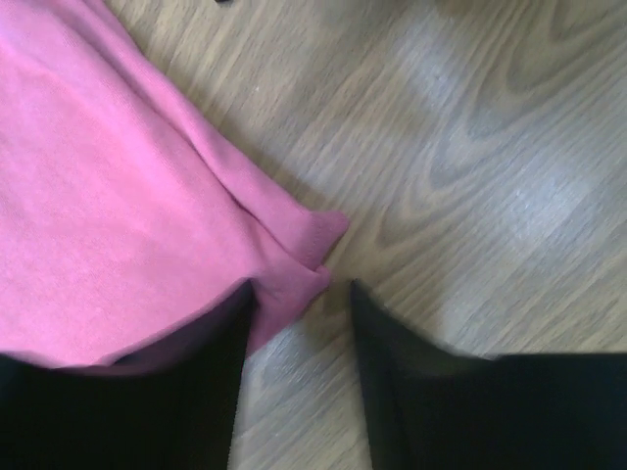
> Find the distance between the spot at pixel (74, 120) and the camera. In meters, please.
around 0.15 m
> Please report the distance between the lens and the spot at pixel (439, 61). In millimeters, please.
around 136 mm
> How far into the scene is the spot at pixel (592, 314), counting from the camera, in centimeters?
around 13 cm
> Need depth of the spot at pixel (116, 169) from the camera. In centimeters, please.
around 15 cm
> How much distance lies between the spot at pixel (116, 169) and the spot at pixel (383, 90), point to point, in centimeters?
around 11 cm
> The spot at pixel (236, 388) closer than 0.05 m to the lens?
no
